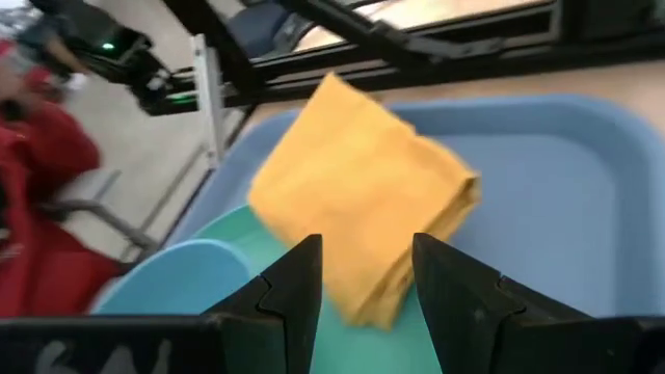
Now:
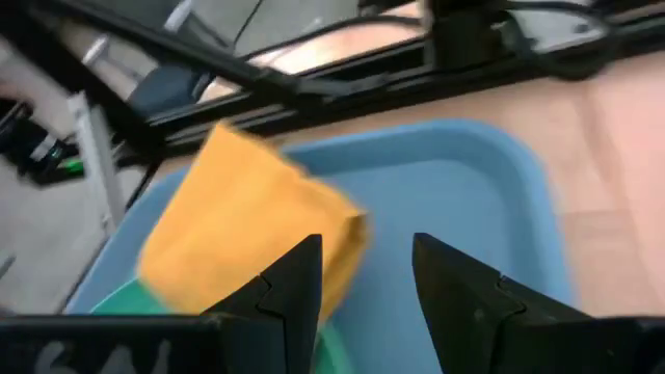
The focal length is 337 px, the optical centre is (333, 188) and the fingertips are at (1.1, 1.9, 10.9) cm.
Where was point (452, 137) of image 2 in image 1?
[570, 113]
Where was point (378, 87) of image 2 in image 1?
[492, 53]
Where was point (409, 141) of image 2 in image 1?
[522, 112]
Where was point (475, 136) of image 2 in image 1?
[598, 115]
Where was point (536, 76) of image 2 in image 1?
out of view
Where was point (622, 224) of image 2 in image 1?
out of view
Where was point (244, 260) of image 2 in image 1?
[351, 204]
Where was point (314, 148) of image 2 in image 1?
[419, 107]
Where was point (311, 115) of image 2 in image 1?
[412, 75]
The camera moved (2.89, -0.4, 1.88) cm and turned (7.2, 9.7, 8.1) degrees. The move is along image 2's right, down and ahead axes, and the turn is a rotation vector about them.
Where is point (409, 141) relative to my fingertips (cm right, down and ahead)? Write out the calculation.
In image 1: (522, 112)
Lens distortion: small
Corrected for the turn = (522, 112) rotated by (-7.2, -9.7, -8.1) degrees = (441, 140)
Disparity in x = 441 - 409 = 32 px
Pixels from centre = 441 - 333 = 108 px
Depth = (focal length * move right - pixels from centre * move ahead) / disparity = (337 * 2.89 - 108 * 1.88) / 32 = (973.93 - 203.04) / 32 = 770.89 / 32 = 24.1 cm
Right of the camera = (x - centre x) * depth / focal length = (409 - 333) * 24.1 / 337 = 5.4 cm
Down from the camera = (y - centre y) * depth / focal length = (141 - 188) * 24.1 / 337 = -3.4 cm
From the fingertips = (right, down, depth) - fingertips = (5.4, -3.4, 24.1) - (1.1, 1.9, 10.9) = (4.3, -5.3, 13.2) cm
Is that point where the fingertips would close? no
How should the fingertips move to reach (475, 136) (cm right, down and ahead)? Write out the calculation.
In image 1: (598, 115)
Lens distortion: small, but there's too little parallax to triangulate reliably
Depth by eye ≈ 20.7 cm
Right of the camera = (x - centre x) * depth / focal length = (475 - 333) * 20.7 / 337 = 8.7 cm
Down from the camera = (y - centre y) * depth / focal length = (136 - 188) * 20.7 / 337 = -3.2 cm
From the fingertips = (right, down, depth) - fingertips = (8.7, -3.2, 20.7) - (1.1, 1.9, 10.9) = (7.6, -5.1, 9.8) cm
Is that point where the fingertips would close? no
